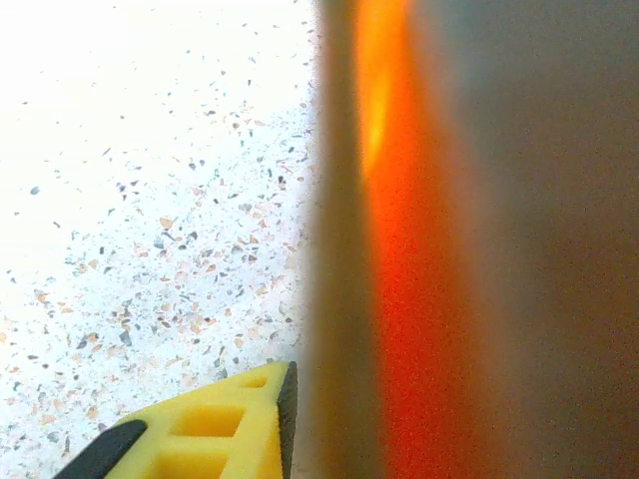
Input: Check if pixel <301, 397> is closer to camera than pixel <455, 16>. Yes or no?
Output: yes
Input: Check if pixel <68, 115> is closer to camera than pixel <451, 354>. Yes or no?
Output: no
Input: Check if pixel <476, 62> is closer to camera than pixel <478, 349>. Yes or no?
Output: no
